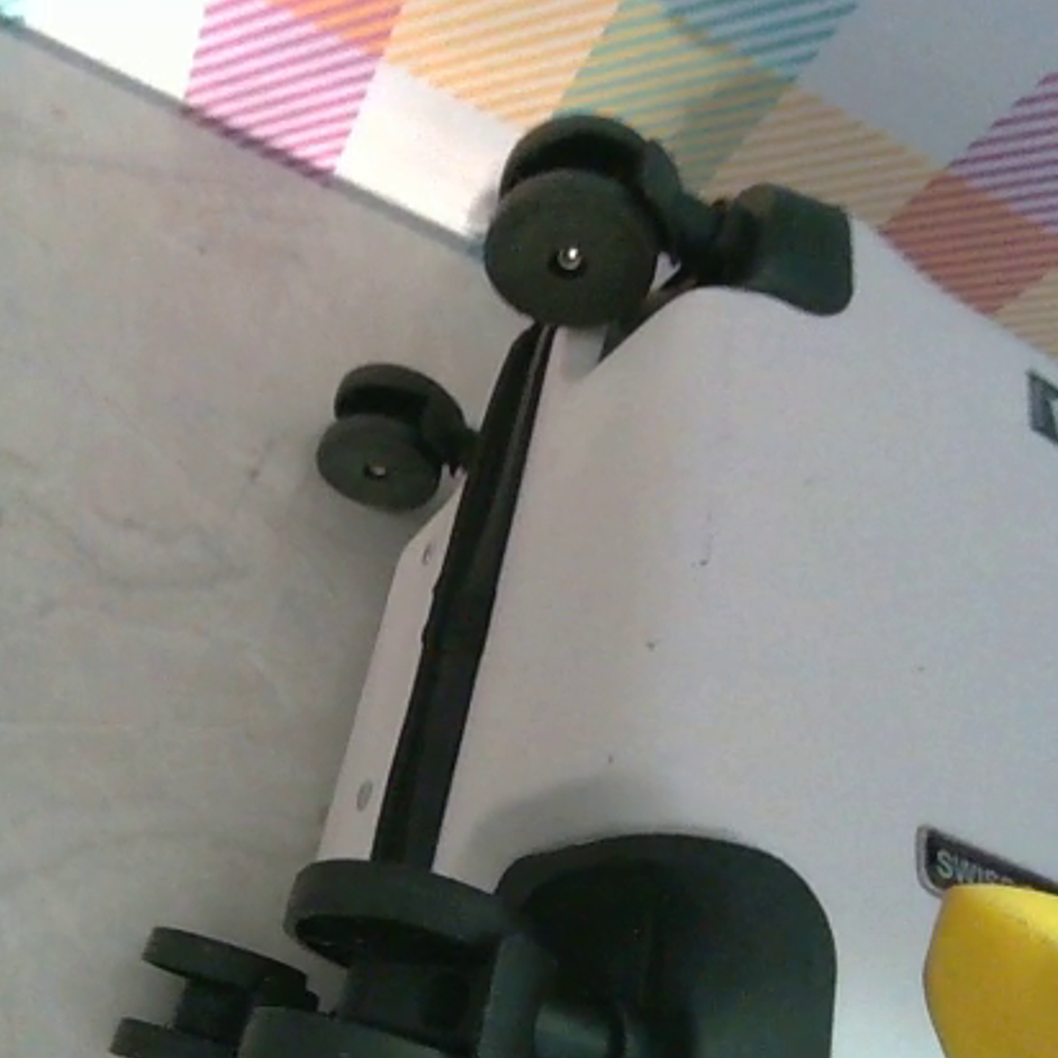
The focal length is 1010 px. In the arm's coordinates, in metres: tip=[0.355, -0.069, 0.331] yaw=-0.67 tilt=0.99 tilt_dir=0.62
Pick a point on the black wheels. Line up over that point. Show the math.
Black wheels: at (571, 227)
Spot straight below the gripper: (69, 1046)
Offset right in the picture ~ 0.099 m
Offset up in the picture ~ 0.229 m
Picture right, in the arm's axes = (cos(yaw), sin(yaw)) = (cos(-0.67), sin(-0.67)) = (0.784, -0.621)
Picture up, in the arm's axes = (-sin(yaw), cos(yaw)) = (0.621, 0.784)
Move = offset right * picture right + offset up * picture up = 0.099 * (0.784, -0.621) + 0.229 * (0.621, 0.784) = (0.220, 0.118) m
Target = tip + move = (0.355, -0.069) + (0.220, 0.118) = (0.575, 0.049) m
Length of the move = sqrt(0.220**2 + 0.118**2) = 0.250 m
Lined up to begin with (within 0.02 m)? 0.250 >= 0.02, so no
